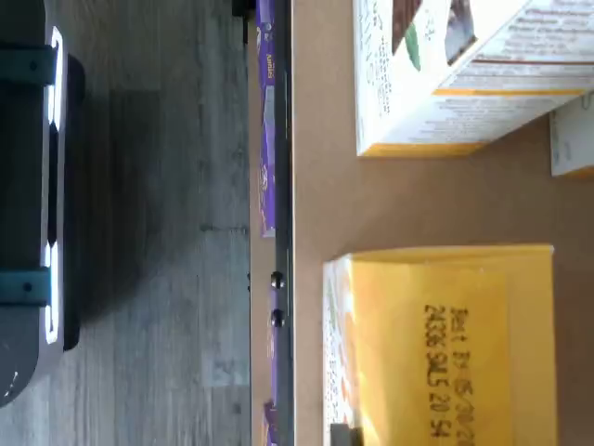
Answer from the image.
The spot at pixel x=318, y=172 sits 25.8cm from the camera.
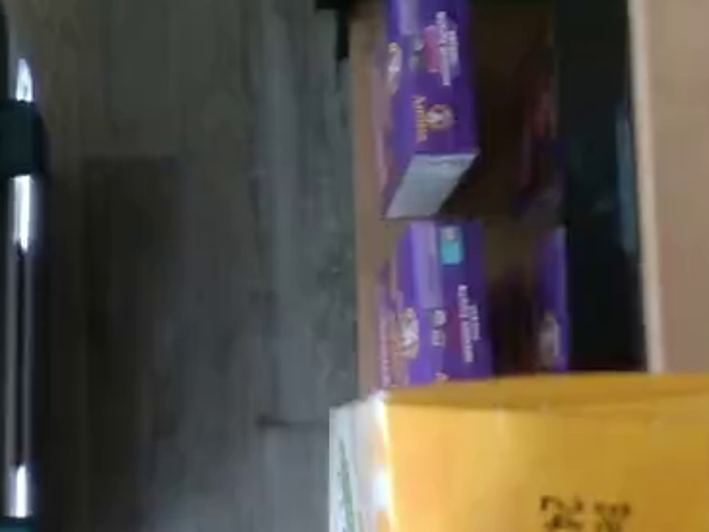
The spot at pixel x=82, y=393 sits 101.7cm from the camera.
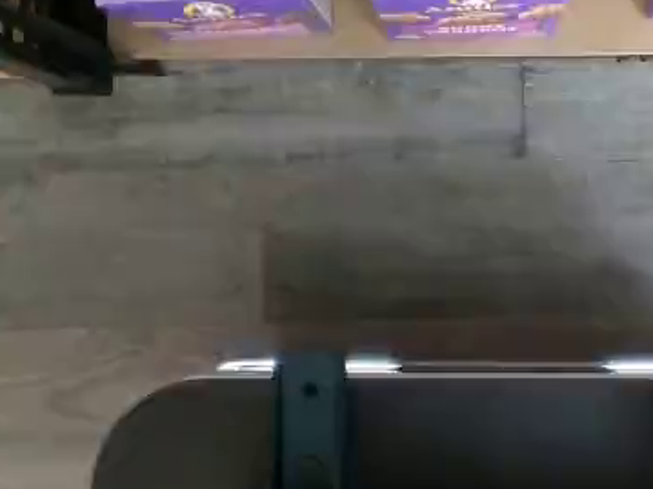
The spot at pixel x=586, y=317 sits 101.2cm from the camera.
